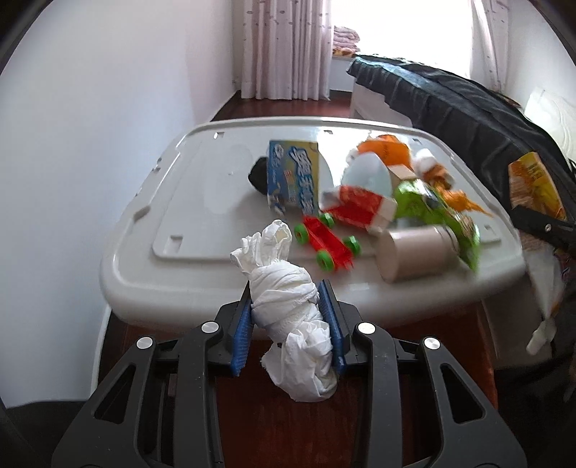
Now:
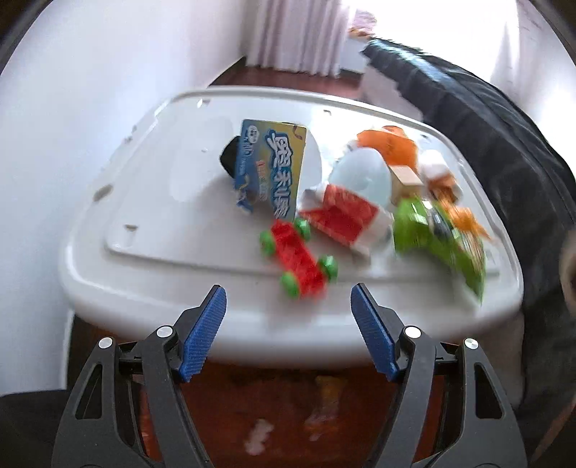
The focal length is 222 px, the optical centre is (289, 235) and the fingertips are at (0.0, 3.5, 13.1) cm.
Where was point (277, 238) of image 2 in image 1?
[308, 228]
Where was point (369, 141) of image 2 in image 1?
[368, 149]
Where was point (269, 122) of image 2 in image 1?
[289, 141]
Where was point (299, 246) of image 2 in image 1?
[327, 232]
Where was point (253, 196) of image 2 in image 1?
[284, 199]
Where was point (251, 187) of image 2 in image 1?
[282, 192]
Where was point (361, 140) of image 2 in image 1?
[361, 149]
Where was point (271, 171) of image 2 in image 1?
[296, 178]
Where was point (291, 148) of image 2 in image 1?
[310, 159]
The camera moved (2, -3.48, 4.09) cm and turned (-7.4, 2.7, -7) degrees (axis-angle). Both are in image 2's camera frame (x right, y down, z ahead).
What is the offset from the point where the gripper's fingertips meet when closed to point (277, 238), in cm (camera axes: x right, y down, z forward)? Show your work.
Match in image 1: (308, 228)
Lens distortion: small
Corrected for the turn = (308, 228) rotated by (7.4, -2.7, 7) degrees = (300, 201)
Parallax in y = 201 - 238 = -37 px
Pixels from centre = 201 - 235 = -34 px
Depth = (focal length * move down - pixels from centre * move ahead) / parallax = (222 * (-3.48) - (-34) * 4.09) / (-37) = (-772.56 - (-139.06)) / (-37) = -633.5 / (-37) = 17.1 cm
Right of the camera = (x - centre x) * depth / focal length = (277 - 289) * 17.1 / 222 = -0.9 cm
Down from the camera = (y - centre y) * depth / focal length = (238 - 235) * 17.1 / 222 = 0.2 cm
From the fingertips = (right, down, depth) - fingertips = (-0.9, 0.2, 17.1) - (0.0, 3.5, 13.1) = (-0.9, -3.3, 4.0) cm
Would closing now pinch that exact spot? no
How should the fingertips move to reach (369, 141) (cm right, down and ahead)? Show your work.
Match in image 1: (368, 149)
Lens distortion: too large to triangulate
Depth: about 25.4 cm
Right of the camera: about 10.3 cm
Down from the camera: about -12.0 cm
From the fingertips = (right, down, depth) - fingertips = (10.3, -12.0, 25.4) - (0.0, 3.5, 13.1) = (10.3, -15.5, 12.3) cm
Would closing now pinch that exact spot? no
